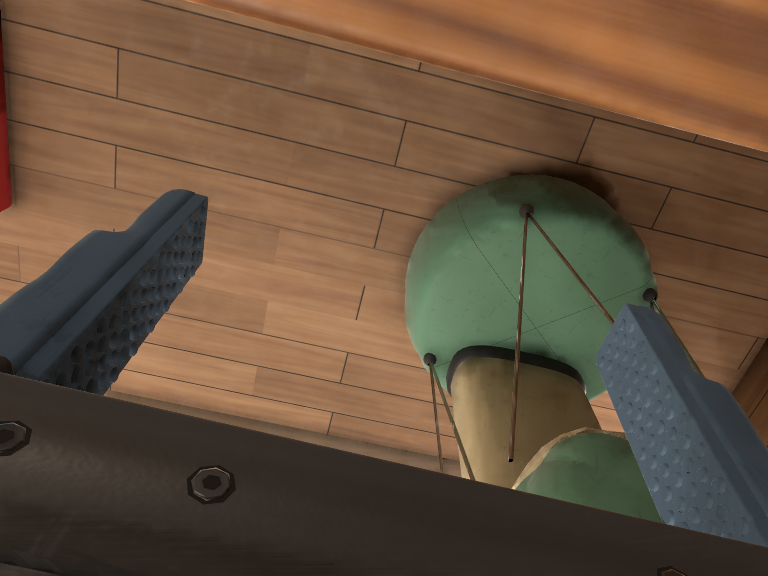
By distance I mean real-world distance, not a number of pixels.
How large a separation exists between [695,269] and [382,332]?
0.756 m

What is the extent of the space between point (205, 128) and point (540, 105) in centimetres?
70.7

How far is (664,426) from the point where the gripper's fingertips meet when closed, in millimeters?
68

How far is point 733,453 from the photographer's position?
0.105 meters

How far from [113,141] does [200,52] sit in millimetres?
281

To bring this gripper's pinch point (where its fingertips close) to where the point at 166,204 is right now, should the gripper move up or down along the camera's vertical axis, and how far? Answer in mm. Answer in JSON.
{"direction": "up", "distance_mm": 18}

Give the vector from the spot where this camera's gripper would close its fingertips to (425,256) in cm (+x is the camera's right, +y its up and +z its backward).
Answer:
(7.8, 6.3, -102.1)

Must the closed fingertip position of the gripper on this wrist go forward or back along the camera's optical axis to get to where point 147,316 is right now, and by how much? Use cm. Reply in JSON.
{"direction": "back", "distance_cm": 3.3}

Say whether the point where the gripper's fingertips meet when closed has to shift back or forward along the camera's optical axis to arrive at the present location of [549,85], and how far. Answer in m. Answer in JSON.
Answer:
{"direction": "forward", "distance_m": 0.302}

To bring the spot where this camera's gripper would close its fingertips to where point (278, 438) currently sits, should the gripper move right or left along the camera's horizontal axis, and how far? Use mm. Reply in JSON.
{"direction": "left", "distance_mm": 20}

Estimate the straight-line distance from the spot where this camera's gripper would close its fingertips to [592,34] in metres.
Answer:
0.373

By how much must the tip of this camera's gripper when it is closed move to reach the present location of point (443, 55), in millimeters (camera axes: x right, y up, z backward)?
(39, 180, -293)

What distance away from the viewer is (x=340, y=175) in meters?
1.257

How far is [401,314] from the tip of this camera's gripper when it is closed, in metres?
1.262

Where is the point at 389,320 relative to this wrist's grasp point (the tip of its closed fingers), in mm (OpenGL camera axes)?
(6, -83, -1268)

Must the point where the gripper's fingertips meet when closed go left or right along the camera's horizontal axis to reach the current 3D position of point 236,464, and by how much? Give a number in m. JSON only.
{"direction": "left", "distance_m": 0.023}

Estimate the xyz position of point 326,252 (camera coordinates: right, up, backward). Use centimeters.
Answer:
(-13.5, 8.3, -134.2)

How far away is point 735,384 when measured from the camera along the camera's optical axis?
1.479m

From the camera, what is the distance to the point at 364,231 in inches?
51.78

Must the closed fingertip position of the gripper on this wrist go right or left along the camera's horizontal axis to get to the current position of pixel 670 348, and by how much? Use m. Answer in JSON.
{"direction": "right", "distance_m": 0.060}
